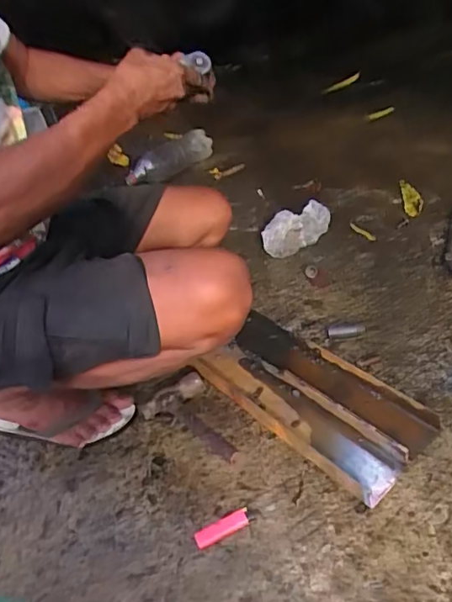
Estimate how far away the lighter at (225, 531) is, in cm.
67.3
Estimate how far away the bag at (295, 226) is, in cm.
117.3
